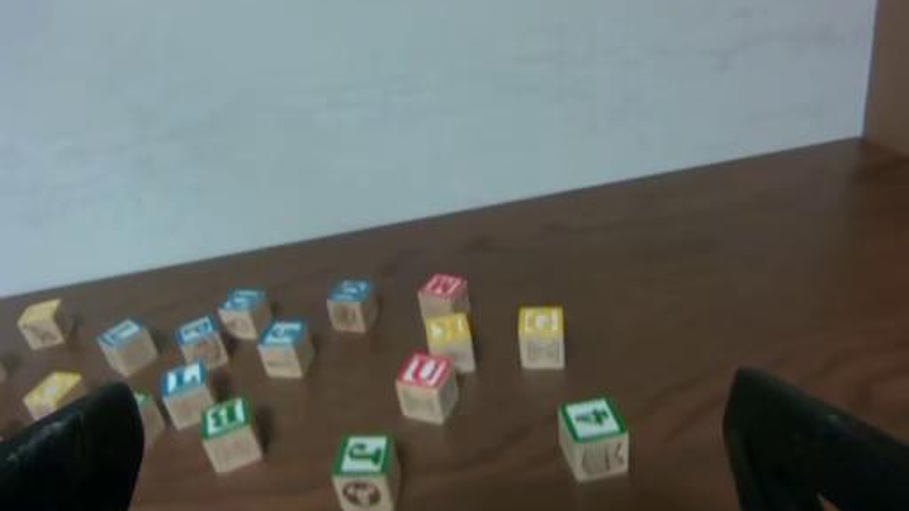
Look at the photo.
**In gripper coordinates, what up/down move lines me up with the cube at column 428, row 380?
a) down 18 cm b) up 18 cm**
a)

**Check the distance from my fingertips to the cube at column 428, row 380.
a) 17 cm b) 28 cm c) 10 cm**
b)

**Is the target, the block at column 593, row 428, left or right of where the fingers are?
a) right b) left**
a)

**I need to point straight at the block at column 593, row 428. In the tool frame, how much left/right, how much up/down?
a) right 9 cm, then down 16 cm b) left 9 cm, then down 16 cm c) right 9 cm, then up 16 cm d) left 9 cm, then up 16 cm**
a)

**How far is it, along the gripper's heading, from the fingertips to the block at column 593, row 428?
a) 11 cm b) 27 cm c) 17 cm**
c)

